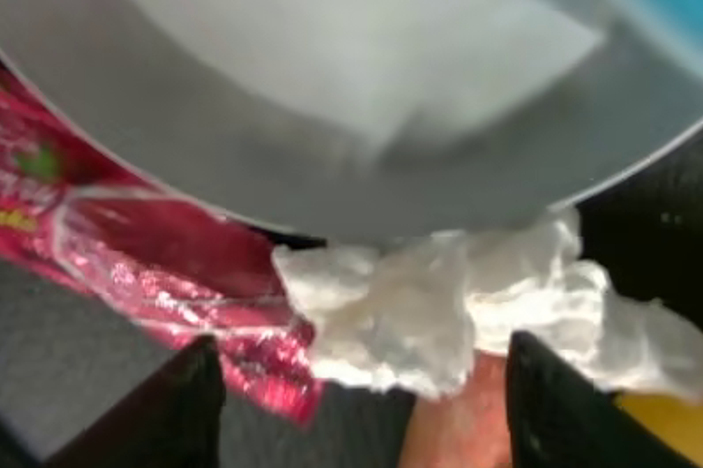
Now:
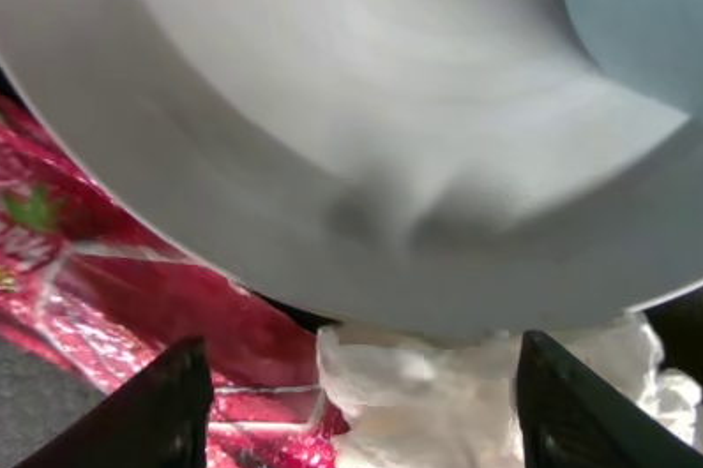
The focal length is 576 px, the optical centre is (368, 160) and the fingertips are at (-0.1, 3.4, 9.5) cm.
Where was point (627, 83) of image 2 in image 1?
[548, 3]
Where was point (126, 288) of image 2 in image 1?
[122, 222]
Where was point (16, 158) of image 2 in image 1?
[21, 120]
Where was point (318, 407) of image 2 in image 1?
[293, 312]
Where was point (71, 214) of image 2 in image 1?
[71, 164]
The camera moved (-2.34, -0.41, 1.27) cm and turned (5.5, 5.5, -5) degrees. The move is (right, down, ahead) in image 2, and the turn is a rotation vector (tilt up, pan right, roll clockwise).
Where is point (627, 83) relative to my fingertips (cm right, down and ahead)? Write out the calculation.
Match in image 1: (548, 3)
Lens distortion: small
With the camera's turn undone = (548, 3) rotated by (-5.5, -5.5, 5) degrees = (496, 77)
Shift in x = 496 - 627 = -131 px
Pixels from centre = 496 - 368 = 128 px
Depth = (focal length * move right - pixels from centre * move ahead) / shift = (576 * (-2.34) - 128 * 1.27) / (-131) = (-1347.84 - 162.56) / (-131) = -1510.4 / (-131) = 11.5 cm
Right of the camera = (x - centre x) * depth / focal length = (627 - 368) * 11.5 / 576 = 5.2 cm
Down from the camera = (y - centre y) * depth / focal length = (83 - 160) * 11.5 / 576 = -1.5 cm
From the fingertips = (right, down, depth) - fingertips = (5.2, -1.5, 11.5) - (-0.1, 3.4, 9.5) = (5.3, -4.9, 2.0) cm
Between the fingers? no
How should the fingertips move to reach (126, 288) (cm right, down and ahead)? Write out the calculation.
Match in image 1: (122, 222)
Lens distortion: small
With the camera's turn undone = (122, 222) rotated by (-5.5, -5.5, 5) degrees = (42, 257)
Shift in x = 42 - 126 = -84 px
Pixels from centre = 42 - 368 = -326 px
Depth = (focal length * move right - pixels from centre * move ahead) / shift = (576 * (-2.34) - (-326) * 1.27) / (-84) = (-1347.84 - (-414.02)) / (-84) = -933.82 / (-84) = 11.1 cm
Right of the camera = (x - centre x) * depth / focal length = (126 - 368) * 11.1 / 576 = -4.7 cm
Down from the camera = (y - centre y) * depth / focal length = (288 - 160) * 11.1 / 576 = 2.5 cm
From the fingertips = (right, down, depth) - fingertips = (-4.7, 2.5, 11.1) - (-0.1, 3.4, 9.5) = (-4.6, -0.9, 1.6) cm
Between the fingers? no
